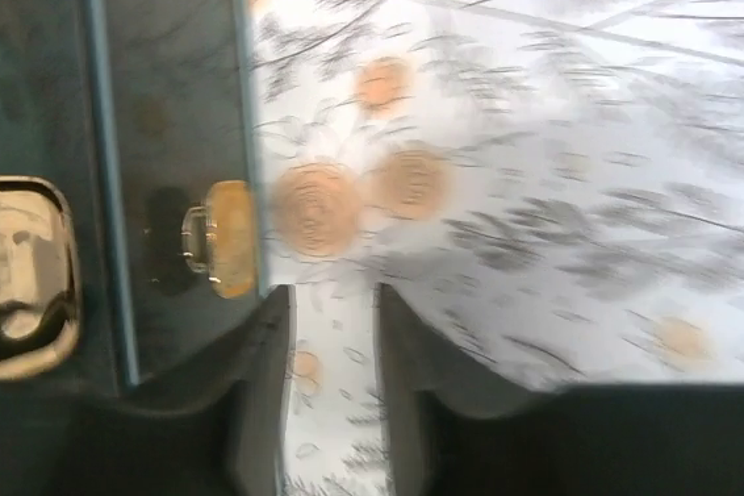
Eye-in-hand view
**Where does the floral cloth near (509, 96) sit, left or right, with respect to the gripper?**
Looks like right.

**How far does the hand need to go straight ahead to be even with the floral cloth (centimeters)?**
Still 7.1 centimetres.

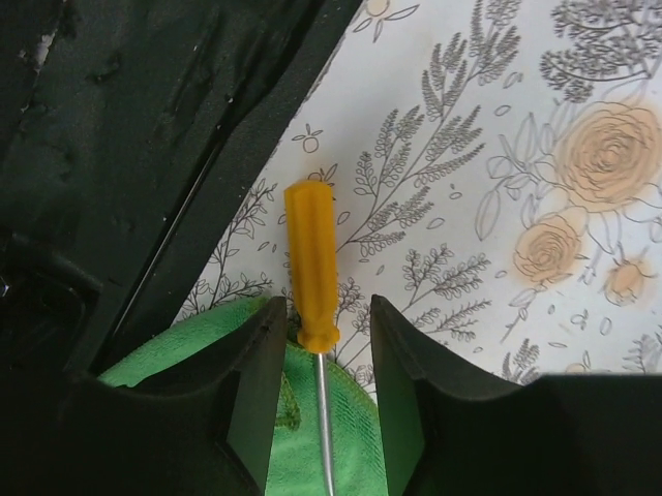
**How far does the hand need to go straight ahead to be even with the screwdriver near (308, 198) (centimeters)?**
Still 2.8 centimetres.

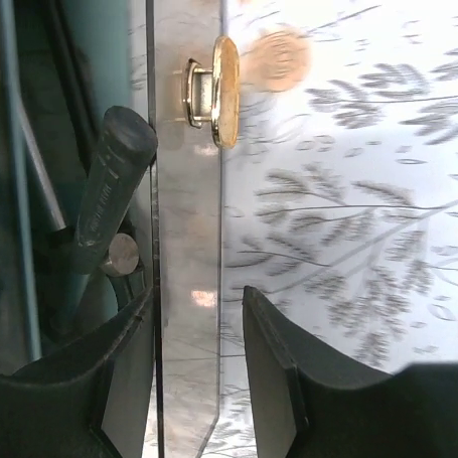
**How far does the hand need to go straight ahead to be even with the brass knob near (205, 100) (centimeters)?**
Still 5.4 centimetres.

